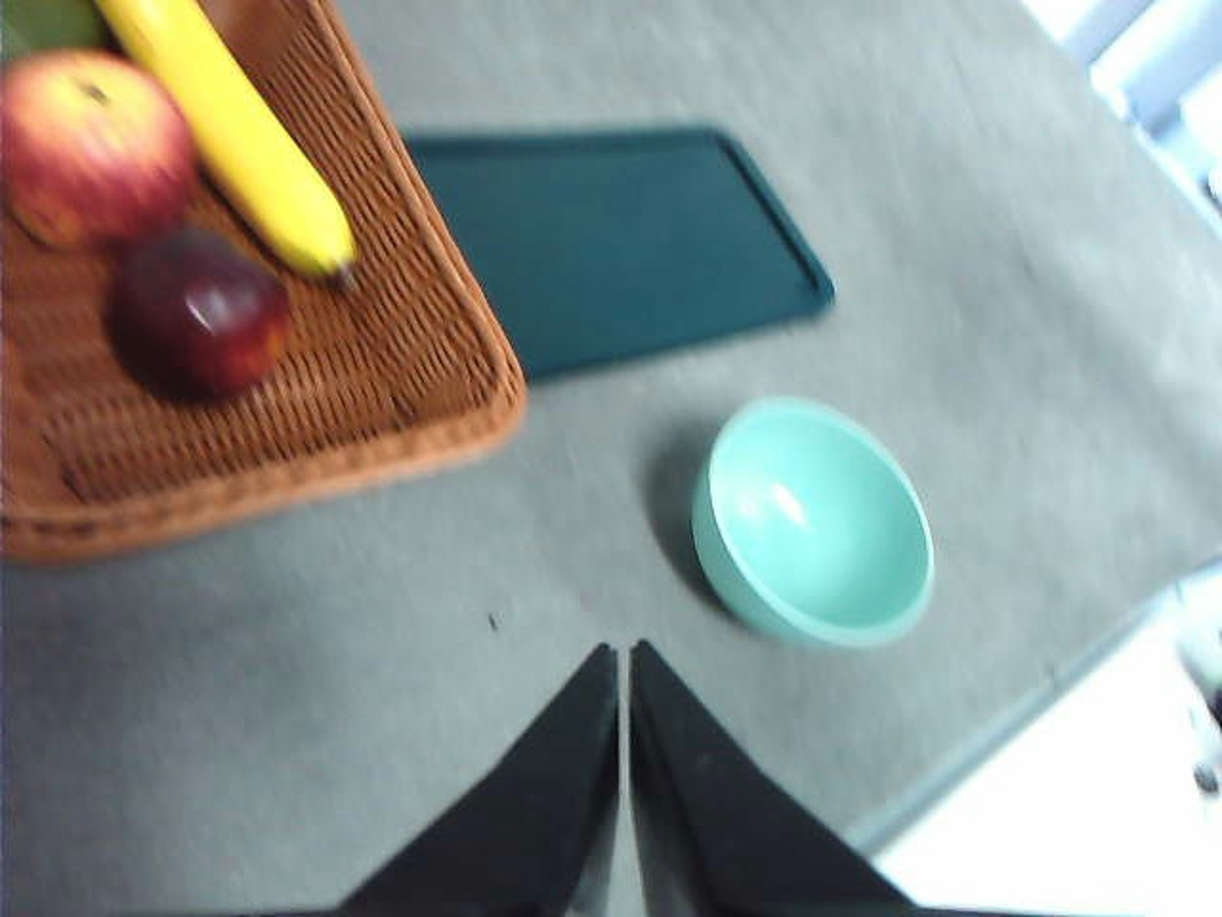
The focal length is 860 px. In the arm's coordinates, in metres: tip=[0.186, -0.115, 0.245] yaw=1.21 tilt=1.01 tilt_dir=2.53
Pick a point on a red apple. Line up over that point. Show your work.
Red apple: pixel (90, 148)
Spot straight below the gripper: (388, 905)
Gap right in the picture ≈ -0.151 m
Gap up in the picture ≈ 0.223 m
Picture right, in the arm's axes = (cos(yaw), sin(yaw)) = (cos(1.21), sin(1.21)) = (0.353, 0.936)
Picture up, in the arm's axes = (-sin(yaw), cos(yaw)) = (-0.936, 0.353)
Move = gap right × picture right + gap up × picture up = -0.151 × (0.353, 0.936) + 0.223 × (-0.936, 0.353) = (-0.262, -0.063) m
Target = tip + move = (0.186, -0.115) + (-0.262, -0.063) = (-0.076, -0.178) m
Distance to move = √((-0.262)² + (-0.063)²) = 0.269 m
Already lined up (within 0.02 m)? 0.269 ≥ 0.02, so no
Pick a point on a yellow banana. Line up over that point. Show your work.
Yellow banana: pixel (231, 130)
Spot straight below the gripper: (388, 905)
Gap right in the picture ≈ -0.117 m
Gap up in the picture ≈ 0.278 m
Picture right, in the arm's axes = (cos(yaw), sin(yaw)) = (cos(1.21), sin(1.21)) = (0.353, 0.936)
Picture up, in the arm's axes = (-sin(yaw), cos(yaw)) = (-0.936, 0.353)
Move = gap right × picture right + gap up × picture up = -0.117 × (0.353, 0.936) + 0.278 × (-0.936, 0.353) = (-0.302, -0.011) m
Target = tip + move = (0.186, -0.115) + (-0.302, -0.011) = (-0.116, -0.126) m
Distance to move = √((-0.302)² + (-0.011)²) = 0.302 m
Already lined up (within 0.02 m)? 0.302 ≥ 0.02, so no
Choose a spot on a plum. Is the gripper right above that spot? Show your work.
Plum: pixel (199, 308)
Spot straight below the gripper: (388, 905)
Gap right in the picture ≈ -0.102 m
Gap up in the picture ≈ 0.172 m
Picture right, in the arm's axes = (cos(yaw), sin(yaw)) = (cos(1.21), sin(1.21)) = (0.353, 0.936)
Picture up, in the arm's axes = (-sin(yaw), cos(yaw)) = (-0.936, 0.353)
Move = gap right × picture right + gap up × picture up = -0.102 × (0.353, 0.936) + 0.172 × (-0.936, 0.353) = (-0.197, -0.035) m
Target = tip + move = (0.186, -0.115) + (-0.197, -0.035) = (-0.011, -0.150) m
Distance to move = √((-0.197)² + (-0.035)²) = 0.200 m
Lined up (within 0.02 m)? 0.200 ≥ 0.02, so no
